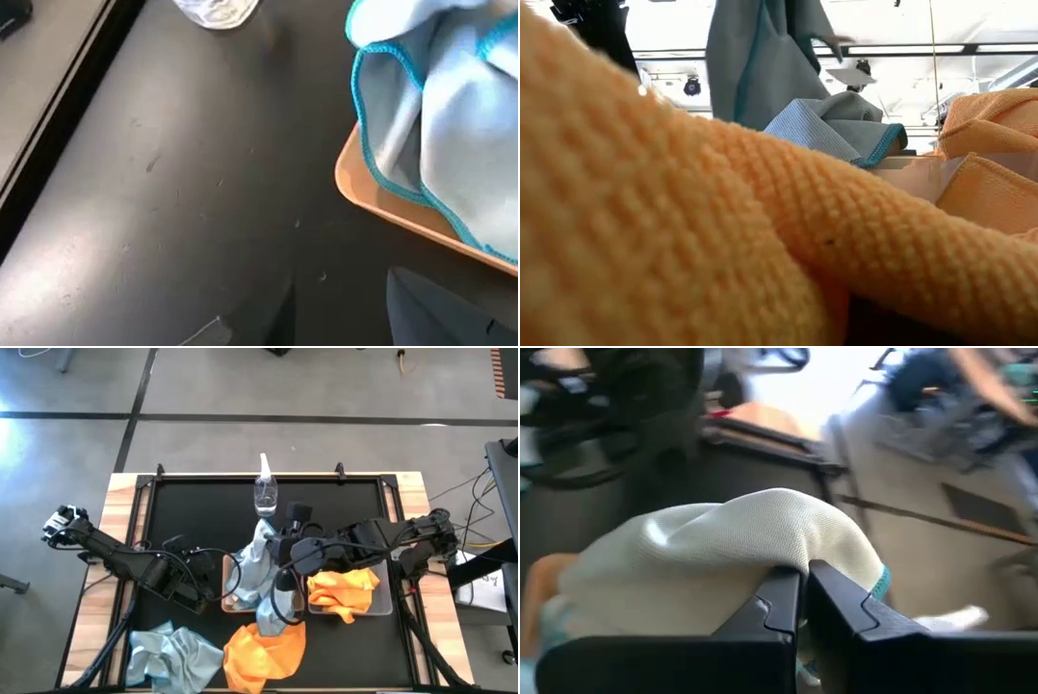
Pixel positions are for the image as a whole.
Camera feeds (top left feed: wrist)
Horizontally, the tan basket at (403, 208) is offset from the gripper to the right.
